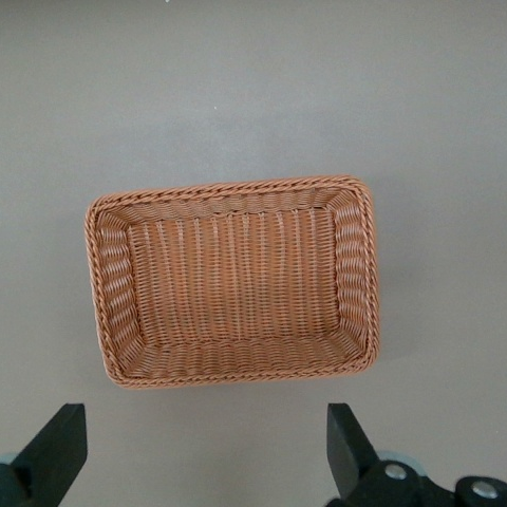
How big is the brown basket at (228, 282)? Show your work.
Physical size ~ 33.8 cm
Edges: (93, 291), (375, 273)
Apparent size = sqrt((375 - 93)**2 + (291 - 273)**2) = 283 px
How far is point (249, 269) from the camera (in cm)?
54.7
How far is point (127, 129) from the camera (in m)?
0.531
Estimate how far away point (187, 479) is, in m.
0.590
